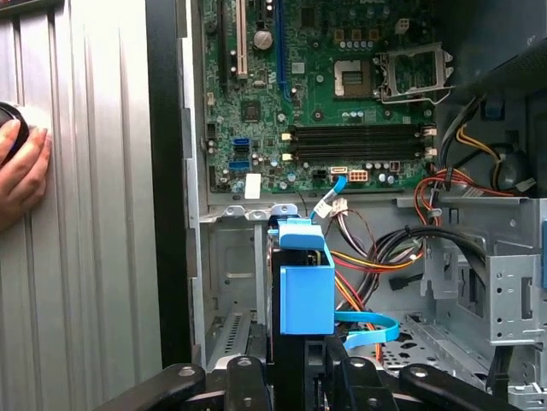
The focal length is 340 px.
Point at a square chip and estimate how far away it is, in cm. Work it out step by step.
Position in the image: (249, 107)
Edge pixels: (250, 100), (250, 122)
Size in pixels = 122 - 100 = 22 px
True size ~ 2.3 cm
Depth = focal length * true size / size in pixels = 340 * 2.3 / 22 = 35.5 cm
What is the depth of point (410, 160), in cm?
36.1
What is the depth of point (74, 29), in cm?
37.6
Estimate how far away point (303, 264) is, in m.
0.13
